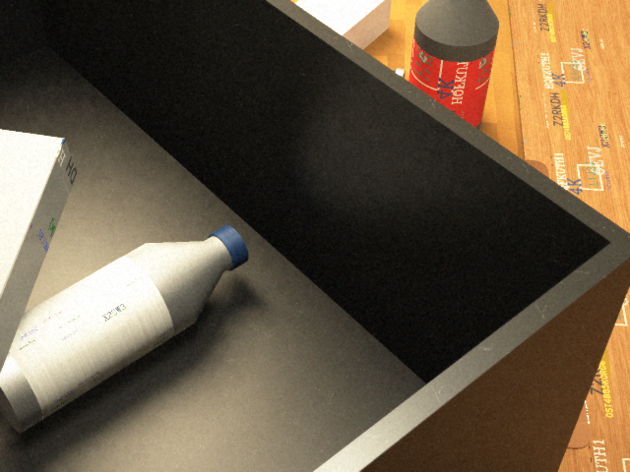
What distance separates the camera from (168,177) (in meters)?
0.796

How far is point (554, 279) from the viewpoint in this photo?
50.6 centimetres

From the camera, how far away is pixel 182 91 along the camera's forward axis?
0.738 meters

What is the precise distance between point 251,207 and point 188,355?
0.419ft

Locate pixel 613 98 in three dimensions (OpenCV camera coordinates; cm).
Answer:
(60.9, -28.0, 202.4)

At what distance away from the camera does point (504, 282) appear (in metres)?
0.541

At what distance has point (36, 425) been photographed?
639 mm

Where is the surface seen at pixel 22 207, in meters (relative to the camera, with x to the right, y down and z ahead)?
(-0.179, -0.017, 0.606)

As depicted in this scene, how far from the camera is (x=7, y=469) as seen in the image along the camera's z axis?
617mm

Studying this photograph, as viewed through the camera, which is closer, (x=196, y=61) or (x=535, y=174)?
(x=535, y=174)

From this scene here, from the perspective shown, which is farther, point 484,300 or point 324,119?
point 324,119

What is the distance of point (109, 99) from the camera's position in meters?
0.858

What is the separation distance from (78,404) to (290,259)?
18.6cm

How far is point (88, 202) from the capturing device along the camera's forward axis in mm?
776

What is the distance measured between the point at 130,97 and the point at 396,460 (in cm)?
50.3

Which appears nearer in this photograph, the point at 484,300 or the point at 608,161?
the point at 484,300

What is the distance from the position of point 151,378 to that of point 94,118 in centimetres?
27.5

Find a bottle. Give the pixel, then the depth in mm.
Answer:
(110, 322), 625 mm
